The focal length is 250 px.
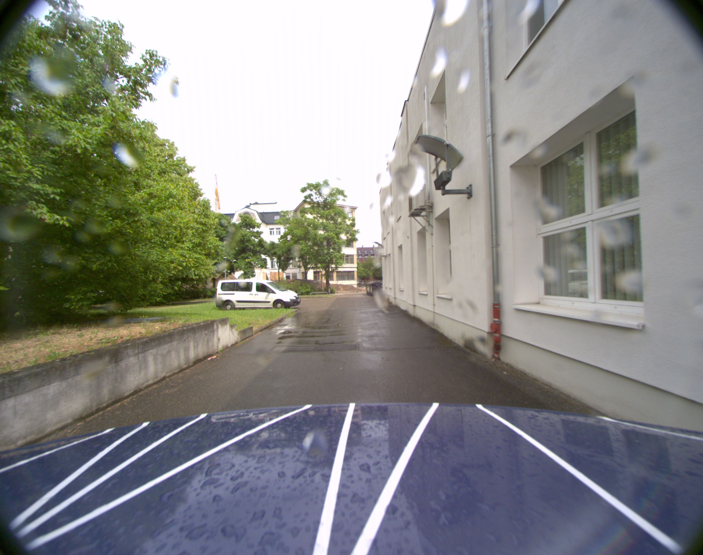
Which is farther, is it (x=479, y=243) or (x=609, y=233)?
(x=479, y=243)

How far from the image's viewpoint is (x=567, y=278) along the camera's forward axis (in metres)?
3.80

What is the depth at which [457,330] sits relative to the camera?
18.7 ft

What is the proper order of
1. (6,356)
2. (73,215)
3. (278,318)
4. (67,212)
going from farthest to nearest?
(278,318)
(73,215)
(67,212)
(6,356)

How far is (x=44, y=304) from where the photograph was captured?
5981 mm

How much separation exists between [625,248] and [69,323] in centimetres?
1060

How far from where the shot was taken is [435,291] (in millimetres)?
7280

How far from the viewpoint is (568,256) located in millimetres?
3734

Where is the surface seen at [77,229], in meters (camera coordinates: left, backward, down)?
(5.82, -5.23, -1.07)

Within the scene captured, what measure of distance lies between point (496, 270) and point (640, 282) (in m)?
1.92

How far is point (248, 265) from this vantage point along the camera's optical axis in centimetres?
2867

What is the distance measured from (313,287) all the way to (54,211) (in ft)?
88.8

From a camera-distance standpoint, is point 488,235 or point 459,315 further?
point 459,315

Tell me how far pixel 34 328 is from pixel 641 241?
9952 mm

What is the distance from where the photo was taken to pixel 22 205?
3.66 metres

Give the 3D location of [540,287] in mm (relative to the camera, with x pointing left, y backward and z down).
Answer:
(-2963, -3890, 116)

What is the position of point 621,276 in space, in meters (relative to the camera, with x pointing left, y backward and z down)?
(-3.24, -2.98, -0.05)

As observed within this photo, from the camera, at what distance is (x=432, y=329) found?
25.0 ft

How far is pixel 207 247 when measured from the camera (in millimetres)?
8545

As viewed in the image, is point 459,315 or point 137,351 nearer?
point 137,351

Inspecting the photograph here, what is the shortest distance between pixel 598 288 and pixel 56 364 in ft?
22.3

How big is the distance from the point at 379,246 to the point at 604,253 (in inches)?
571

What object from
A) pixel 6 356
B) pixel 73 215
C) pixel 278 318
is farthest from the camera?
pixel 278 318
